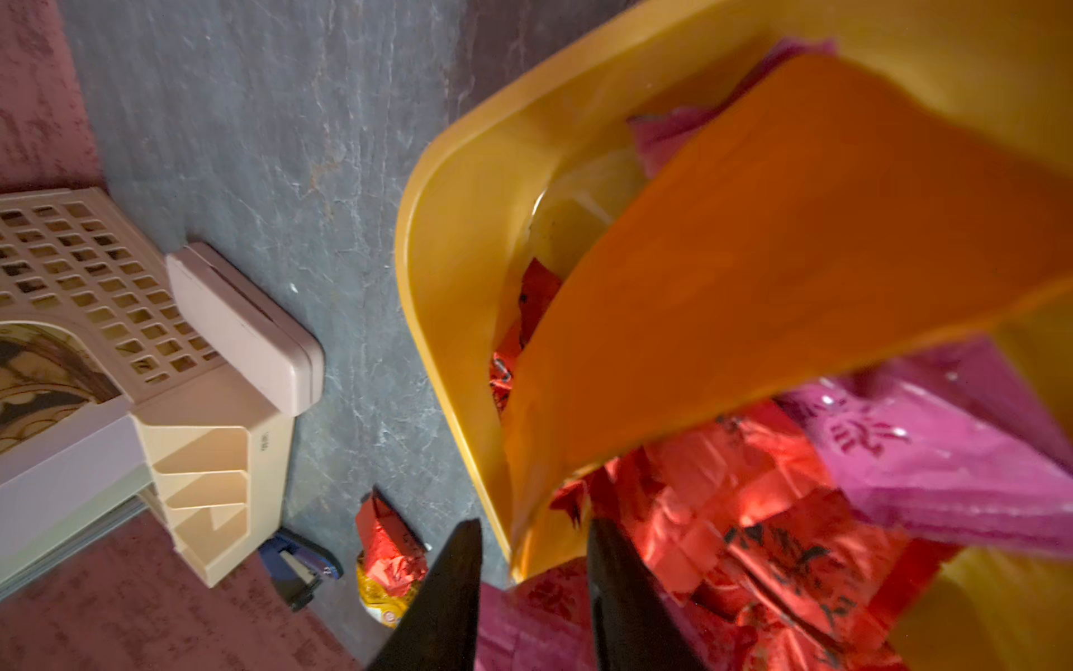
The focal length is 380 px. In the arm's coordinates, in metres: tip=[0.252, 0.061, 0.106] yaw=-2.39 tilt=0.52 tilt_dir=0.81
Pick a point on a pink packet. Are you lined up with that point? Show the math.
Pink packet: at (944, 450)
Spot straight below the gripper: (532, 545)
Error right in the image ~ 0.077 m
Error up in the image ~ 0.029 m
Image right, in the arm's axes = (cos(yaw), sin(yaw)) = (cos(-2.39), sin(-2.39)) = (-0.731, -0.683)
Image up, in the arm's axes = (-sin(yaw), cos(yaw)) = (0.683, -0.731)
Move = error right * image right + error up * image up = 0.077 * (-0.731, -0.683) + 0.029 * (0.683, -0.731) = (-0.036, -0.074) m
Goal = tip + move = (0.252, 0.061) + (-0.036, -0.074) = (0.216, -0.013) m
Length of the move = sqrt((-0.036)**2 + (-0.074)**2) = 0.082 m
Lined up (within 0.02 m)? 0.082 >= 0.02, so no
